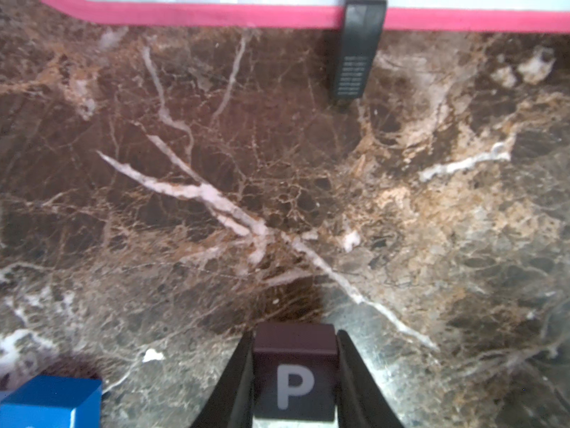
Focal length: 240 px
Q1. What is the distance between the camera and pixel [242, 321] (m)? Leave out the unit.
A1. 0.110

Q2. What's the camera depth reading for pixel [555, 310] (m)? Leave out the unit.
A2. 0.107

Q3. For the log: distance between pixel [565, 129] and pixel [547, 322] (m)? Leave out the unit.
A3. 0.083

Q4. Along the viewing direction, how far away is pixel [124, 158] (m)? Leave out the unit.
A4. 0.107

